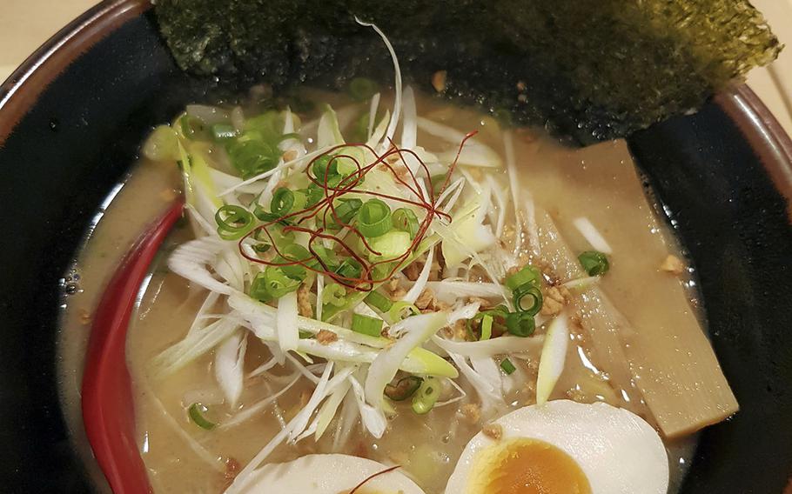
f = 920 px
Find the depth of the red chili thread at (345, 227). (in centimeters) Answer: 21.4 centimeters
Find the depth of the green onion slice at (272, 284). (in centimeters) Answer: 20.7 centimeters
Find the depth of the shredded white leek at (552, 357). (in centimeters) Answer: 22.1 centimeters
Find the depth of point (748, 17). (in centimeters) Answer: 20.9 centimeters
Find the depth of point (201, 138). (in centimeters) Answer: 24.5 centimeters
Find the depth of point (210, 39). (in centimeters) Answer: 23.4 centimeters
